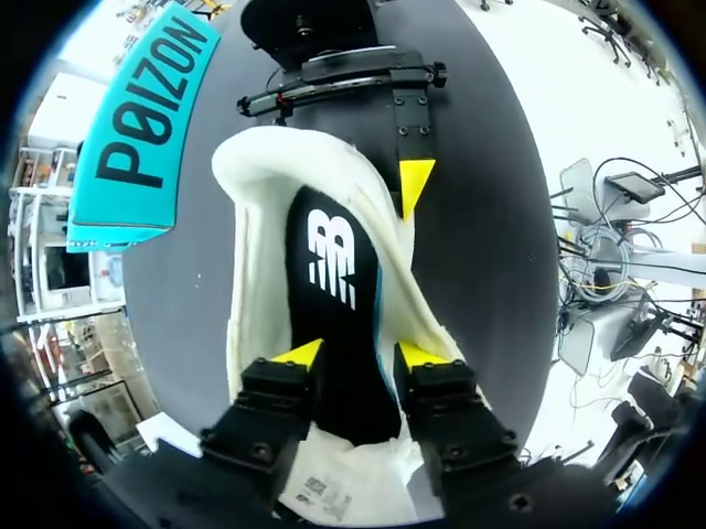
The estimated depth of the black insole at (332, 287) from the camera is 13.8cm.
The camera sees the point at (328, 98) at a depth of 14.0cm.
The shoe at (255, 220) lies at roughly 10.2cm from the camera.
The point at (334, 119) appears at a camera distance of 17.4cm.
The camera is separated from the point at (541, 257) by 13.8cm.
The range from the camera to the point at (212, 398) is 23.5cm.
